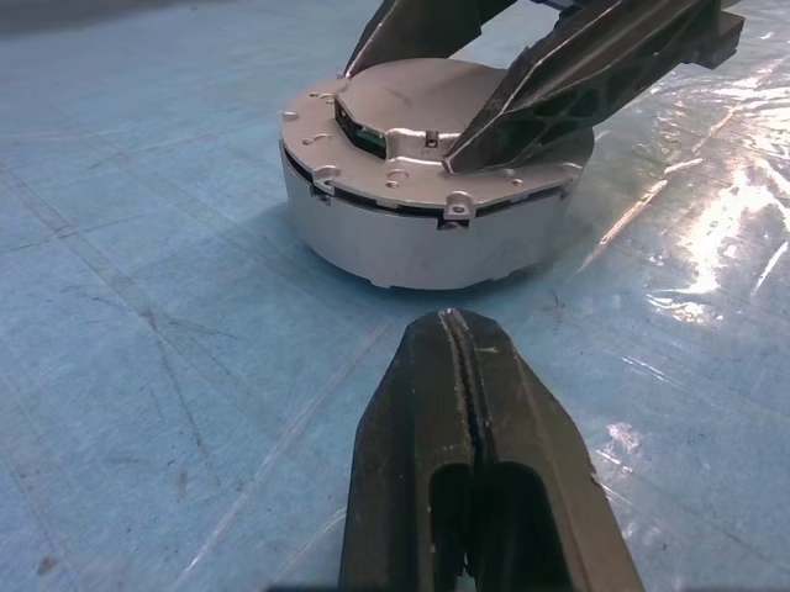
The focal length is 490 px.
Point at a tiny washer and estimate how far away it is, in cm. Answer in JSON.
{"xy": [377, 206], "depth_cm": 12.3}
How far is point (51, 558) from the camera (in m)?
0.09
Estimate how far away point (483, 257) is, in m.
0.13
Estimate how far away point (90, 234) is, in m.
0.17
